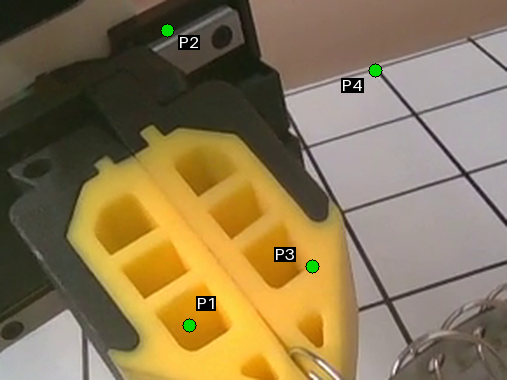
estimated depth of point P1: 0.12 meters
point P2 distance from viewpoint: 0.17 meters
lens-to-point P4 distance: 0.68 meters
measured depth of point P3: 0.12 meters
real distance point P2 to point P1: 0.08 meters
